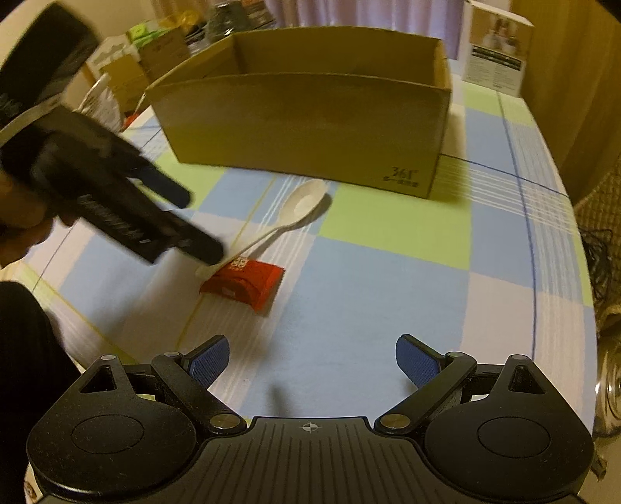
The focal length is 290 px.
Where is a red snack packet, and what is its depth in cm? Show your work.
Location: (247, 280)
Edge pixels: (235, 300), (249, 259)
Apparent size = √((249 − 235)² + (300 − 259)²) = 43 px
Real size ≈ 3.7 cm
Distance = focal length × real size ÷ apparent size = 290 × 3.7 ÷ 43 = 25.0 cm
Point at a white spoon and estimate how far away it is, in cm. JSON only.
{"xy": [305, 198], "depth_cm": 28.8}
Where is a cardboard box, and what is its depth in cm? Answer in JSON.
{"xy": [348, 104], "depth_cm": 21.7}
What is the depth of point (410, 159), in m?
0.24
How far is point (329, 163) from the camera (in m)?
0.28
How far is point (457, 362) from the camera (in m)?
0.08
